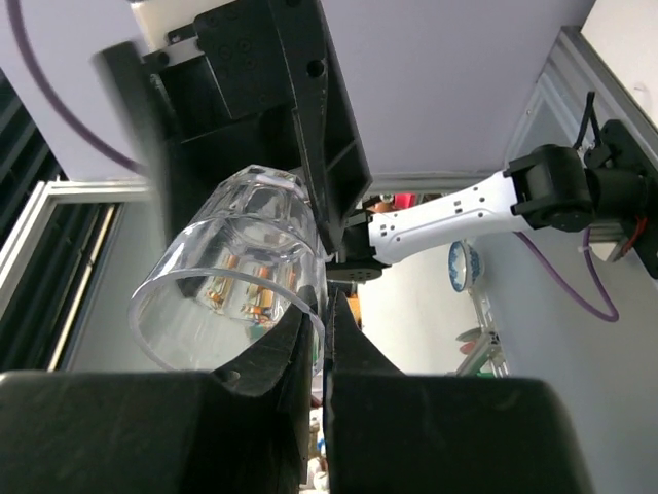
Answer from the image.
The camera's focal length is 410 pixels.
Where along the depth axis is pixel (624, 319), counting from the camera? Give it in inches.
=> Around 19.5 in.
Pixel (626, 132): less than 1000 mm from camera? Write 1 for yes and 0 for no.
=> 1
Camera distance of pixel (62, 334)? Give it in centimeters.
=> It's 250.2 cm away.
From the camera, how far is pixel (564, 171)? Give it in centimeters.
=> Estimated at 41.9 cm.
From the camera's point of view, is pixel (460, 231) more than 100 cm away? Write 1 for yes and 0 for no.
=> 0
